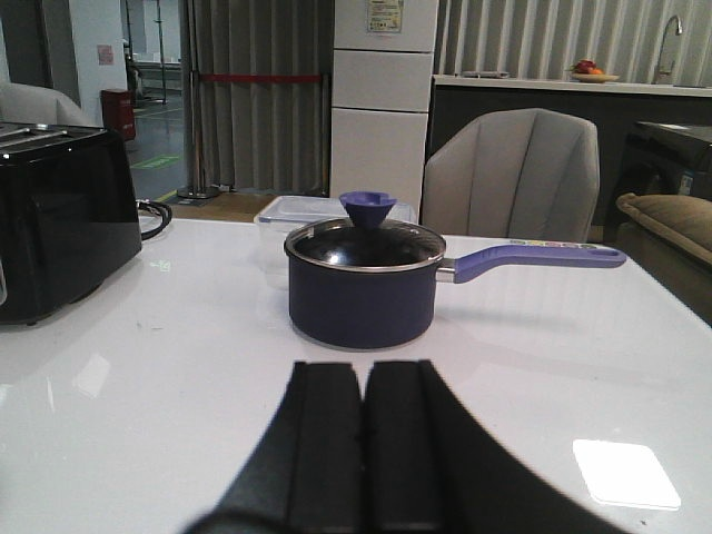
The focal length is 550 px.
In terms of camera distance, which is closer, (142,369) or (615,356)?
(142,369)

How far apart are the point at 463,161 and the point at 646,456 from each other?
1250 millimetres

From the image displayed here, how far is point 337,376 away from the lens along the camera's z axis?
4.20 inches

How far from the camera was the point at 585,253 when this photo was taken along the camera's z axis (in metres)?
0.547

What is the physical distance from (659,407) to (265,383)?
1.131 feet

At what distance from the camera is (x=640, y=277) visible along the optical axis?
0.780 metres

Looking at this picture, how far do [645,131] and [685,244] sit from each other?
2.907ft

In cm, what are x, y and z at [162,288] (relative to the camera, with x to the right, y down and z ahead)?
(-23.1, 4.2, 66.9)

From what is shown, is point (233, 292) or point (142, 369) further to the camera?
point (233, 292)

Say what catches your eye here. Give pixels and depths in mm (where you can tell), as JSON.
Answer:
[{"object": "clear lidded box", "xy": [290, 210]}, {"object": "navy pot", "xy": [363, 285], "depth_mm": 517}]

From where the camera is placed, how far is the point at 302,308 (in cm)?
56.3

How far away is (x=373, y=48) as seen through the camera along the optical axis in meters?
3.168

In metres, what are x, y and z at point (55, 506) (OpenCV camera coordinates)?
(-0.187, 0.159, 0.347)

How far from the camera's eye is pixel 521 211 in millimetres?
1569

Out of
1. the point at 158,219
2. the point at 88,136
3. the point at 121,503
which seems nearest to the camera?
the point at 121,503

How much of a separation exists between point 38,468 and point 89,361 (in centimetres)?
14.3

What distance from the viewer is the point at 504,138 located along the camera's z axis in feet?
5.182

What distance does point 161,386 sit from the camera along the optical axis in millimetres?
476
